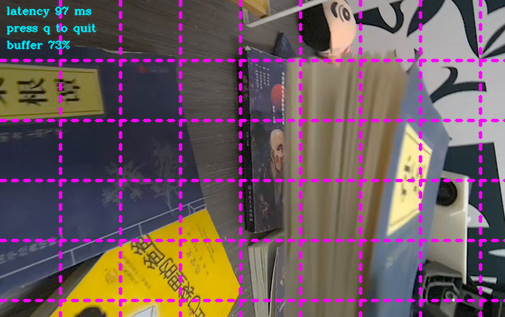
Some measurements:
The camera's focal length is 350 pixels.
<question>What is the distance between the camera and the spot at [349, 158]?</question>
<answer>87 mm</answer>
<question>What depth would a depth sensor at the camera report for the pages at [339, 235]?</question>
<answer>89 mm</answer>
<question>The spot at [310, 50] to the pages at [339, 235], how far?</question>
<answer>622 mm</answer>
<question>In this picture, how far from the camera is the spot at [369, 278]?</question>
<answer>87 mm</answer>
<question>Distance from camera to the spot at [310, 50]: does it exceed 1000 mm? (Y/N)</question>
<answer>N</answer>
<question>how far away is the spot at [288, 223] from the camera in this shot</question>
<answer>97 mm</answer>
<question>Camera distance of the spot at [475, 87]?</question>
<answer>724 mm</answer>
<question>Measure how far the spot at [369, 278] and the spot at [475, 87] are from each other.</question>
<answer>796 mm</answer>
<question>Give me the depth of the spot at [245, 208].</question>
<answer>412 mm</answer>
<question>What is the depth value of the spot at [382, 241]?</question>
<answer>87 mm</answer>
